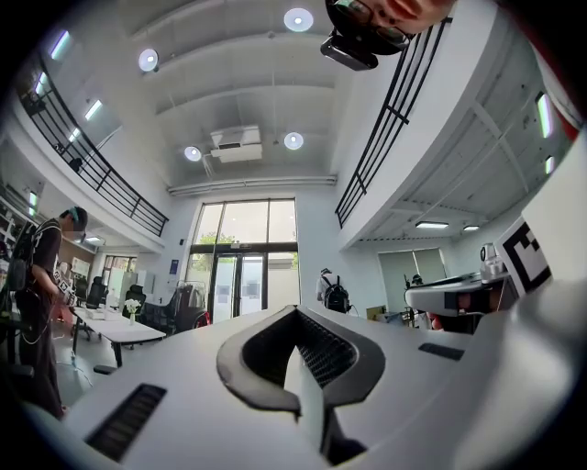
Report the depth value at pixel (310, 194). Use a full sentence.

The distance from the camera to pixel (310, 194) is 461 cm.

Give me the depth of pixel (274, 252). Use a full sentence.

The camera depth at pixel (274, 252) is 407 cm.

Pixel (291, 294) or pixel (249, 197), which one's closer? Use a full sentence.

From the camera's viewpoint, the closer of pixel (249, 197) and pixel (291, 294) is pixel (291, 294).

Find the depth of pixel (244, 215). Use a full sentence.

The depth of pixel (244, 215) is 448 cm.

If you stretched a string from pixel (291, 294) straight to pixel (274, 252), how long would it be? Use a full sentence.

The vector from pixel (291, 294) to pixel (274, 252) has a length of 128 cm.

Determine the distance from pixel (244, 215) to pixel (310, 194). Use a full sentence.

Pixel (244, 215) and pixel (310, 194) are 236 cm apart.

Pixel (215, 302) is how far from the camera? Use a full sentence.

The camera is separated from pixel (215, 302) by 349 cm.

